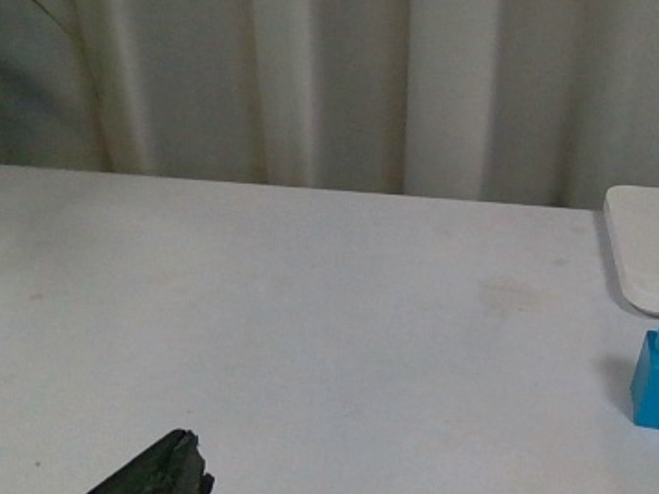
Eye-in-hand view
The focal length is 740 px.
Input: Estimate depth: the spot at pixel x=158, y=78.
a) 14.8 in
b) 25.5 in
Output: b)
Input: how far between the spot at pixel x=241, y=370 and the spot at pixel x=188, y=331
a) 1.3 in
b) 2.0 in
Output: b)
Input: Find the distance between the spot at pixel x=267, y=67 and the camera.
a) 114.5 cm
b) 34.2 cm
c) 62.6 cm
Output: c)
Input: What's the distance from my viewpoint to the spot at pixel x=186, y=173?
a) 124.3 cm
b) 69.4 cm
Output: b)
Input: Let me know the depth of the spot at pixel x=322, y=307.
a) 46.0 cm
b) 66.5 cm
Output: a)
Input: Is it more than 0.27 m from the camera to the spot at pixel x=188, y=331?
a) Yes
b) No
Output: a)
